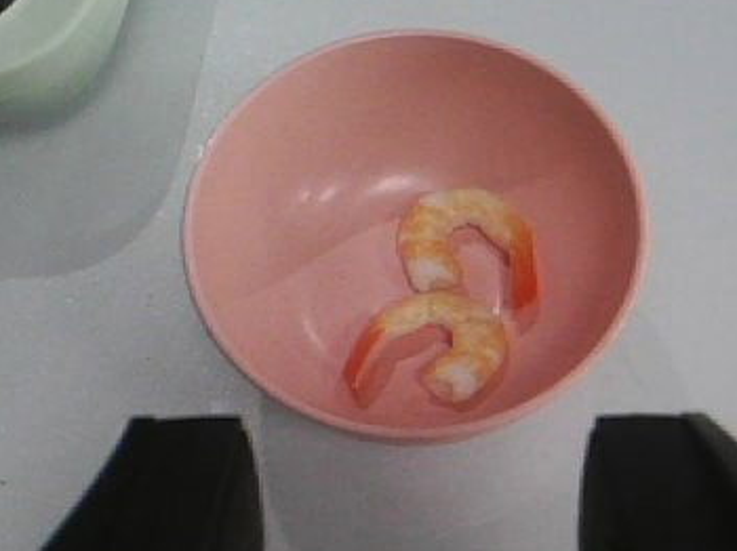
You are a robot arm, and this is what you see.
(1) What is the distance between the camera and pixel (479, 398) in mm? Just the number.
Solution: 321
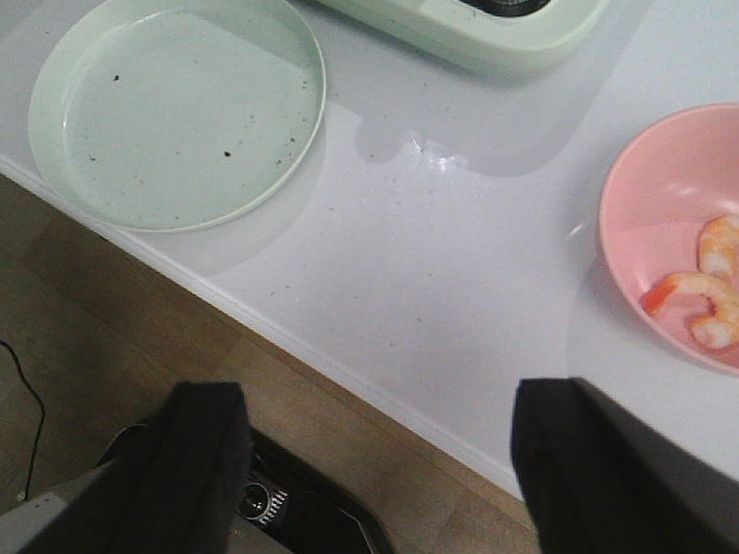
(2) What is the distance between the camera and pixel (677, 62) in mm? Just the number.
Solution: 368
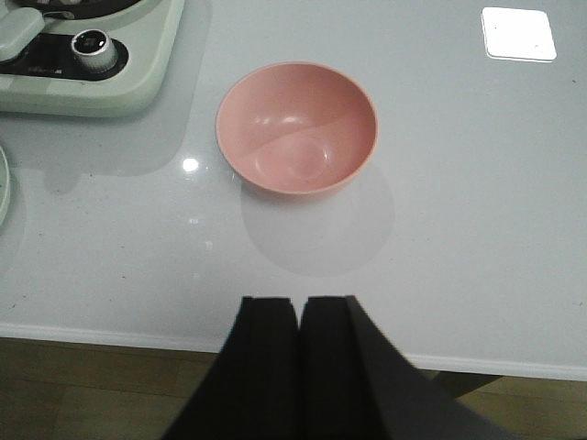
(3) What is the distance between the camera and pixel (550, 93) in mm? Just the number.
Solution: 472
